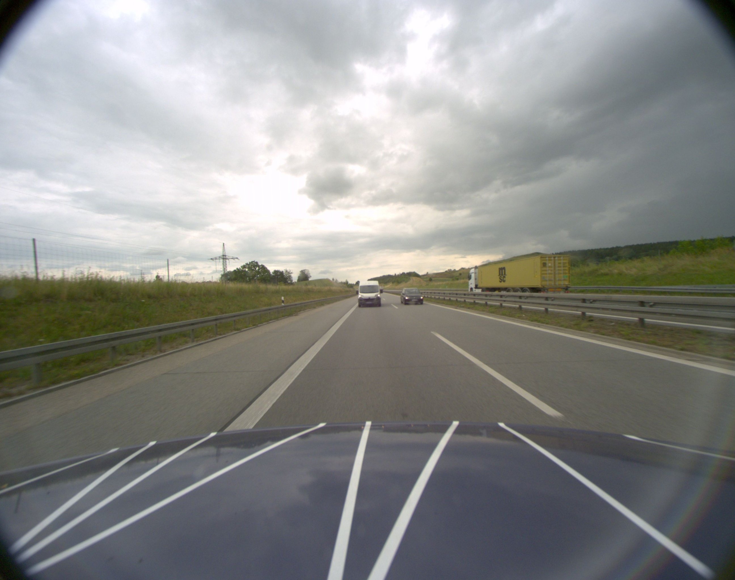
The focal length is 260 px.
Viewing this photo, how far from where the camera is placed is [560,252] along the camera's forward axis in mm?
18719

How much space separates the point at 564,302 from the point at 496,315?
3.55 m

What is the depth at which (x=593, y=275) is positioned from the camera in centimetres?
1880

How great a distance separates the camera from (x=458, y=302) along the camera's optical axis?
74.5ft

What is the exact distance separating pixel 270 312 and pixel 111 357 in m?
9.11

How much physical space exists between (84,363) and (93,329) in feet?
6.52

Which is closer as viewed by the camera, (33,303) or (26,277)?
(33,303)

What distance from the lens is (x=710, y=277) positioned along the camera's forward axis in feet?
63.2

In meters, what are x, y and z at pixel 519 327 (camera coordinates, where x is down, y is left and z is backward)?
(1.36, -5.86, -10.03)

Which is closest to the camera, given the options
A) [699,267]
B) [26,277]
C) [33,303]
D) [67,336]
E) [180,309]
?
[67,336]

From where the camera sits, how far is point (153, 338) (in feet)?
27.6

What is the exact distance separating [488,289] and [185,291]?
96.7 ft

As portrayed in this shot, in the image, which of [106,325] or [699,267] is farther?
[699,267]

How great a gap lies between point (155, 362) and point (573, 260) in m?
24.1

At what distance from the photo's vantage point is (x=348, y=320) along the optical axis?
565 inches

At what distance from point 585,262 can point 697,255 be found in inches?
492

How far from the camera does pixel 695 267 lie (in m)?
20.9

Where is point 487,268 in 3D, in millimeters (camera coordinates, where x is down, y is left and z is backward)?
(-3063, -14726, -32218)

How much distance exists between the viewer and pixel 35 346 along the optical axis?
5.89 meters

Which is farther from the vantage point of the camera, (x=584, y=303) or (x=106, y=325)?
(x=584, y=303)

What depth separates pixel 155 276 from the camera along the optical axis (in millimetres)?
13492

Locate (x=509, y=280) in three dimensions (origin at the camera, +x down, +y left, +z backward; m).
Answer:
(-1.22, -14.06, -25.74)

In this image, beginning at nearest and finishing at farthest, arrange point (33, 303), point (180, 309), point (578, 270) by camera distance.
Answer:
point (33, 303) < point (180, 309) < point (578, 270)
